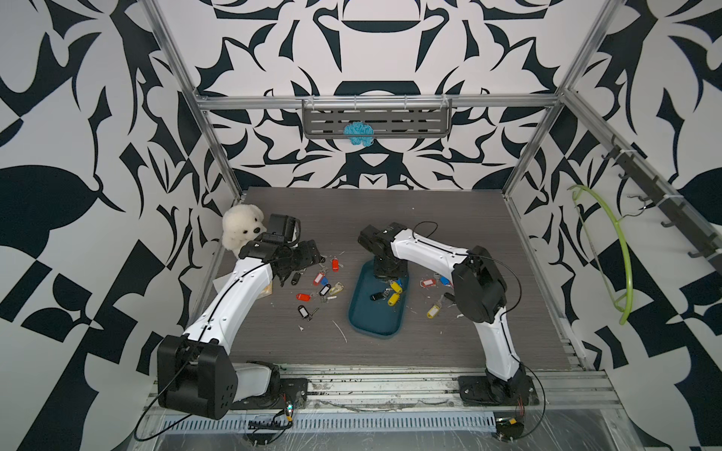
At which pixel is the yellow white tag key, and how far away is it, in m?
(434, 311), 0.897 m
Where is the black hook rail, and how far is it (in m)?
(708, 247), 0.512 m
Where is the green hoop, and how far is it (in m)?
(626, 302), 0.652 m
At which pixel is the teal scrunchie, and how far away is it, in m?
(355, 128), 0.923 m
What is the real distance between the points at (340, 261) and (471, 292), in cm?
55.1
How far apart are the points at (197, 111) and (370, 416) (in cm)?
105.6
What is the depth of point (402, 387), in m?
0.766
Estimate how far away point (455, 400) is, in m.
0.745
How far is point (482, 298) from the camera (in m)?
0.550
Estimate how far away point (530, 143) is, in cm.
107.2
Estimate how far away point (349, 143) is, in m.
0.944
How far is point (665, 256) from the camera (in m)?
0.693
